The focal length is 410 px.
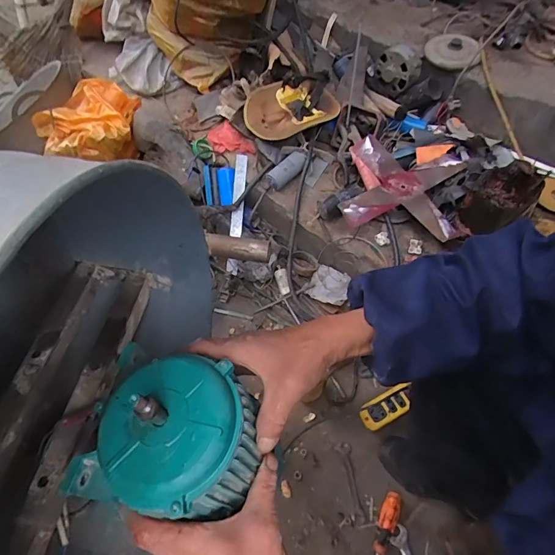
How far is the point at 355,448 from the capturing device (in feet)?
2.868

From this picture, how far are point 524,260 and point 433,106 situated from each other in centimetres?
87.2

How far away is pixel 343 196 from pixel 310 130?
23.7 cm

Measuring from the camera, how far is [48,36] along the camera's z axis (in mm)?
1457

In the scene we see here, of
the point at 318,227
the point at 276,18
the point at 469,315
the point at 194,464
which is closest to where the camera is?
the point at 194,464

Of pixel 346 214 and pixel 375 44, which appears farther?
pixel 375 44

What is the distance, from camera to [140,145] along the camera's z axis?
124.7 cm

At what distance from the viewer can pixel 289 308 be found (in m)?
1.047

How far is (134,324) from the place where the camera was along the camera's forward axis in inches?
18.00

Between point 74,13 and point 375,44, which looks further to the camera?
point 74,13

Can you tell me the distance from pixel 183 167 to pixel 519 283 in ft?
3.117

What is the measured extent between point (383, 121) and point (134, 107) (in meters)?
0.743

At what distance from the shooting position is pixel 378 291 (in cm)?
38.2

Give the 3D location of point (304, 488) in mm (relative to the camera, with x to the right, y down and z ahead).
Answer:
(56, 434, 844)

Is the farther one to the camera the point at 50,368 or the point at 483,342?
the point at 50,368

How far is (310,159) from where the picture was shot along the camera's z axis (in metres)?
1.077

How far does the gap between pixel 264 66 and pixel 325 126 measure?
0.301 meters

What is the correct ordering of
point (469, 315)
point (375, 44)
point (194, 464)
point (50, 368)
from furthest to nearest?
point (375, 44) → point (50, 368) → point (469, 315) → point (194, 464)

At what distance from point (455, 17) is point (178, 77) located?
853 millimetres

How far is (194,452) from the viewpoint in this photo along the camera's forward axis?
1.004ft

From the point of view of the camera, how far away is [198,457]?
30.5 cm

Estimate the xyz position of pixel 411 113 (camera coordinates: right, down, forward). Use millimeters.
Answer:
(362, -445, 1109)

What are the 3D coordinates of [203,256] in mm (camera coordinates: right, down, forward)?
(-82, -23, 451)
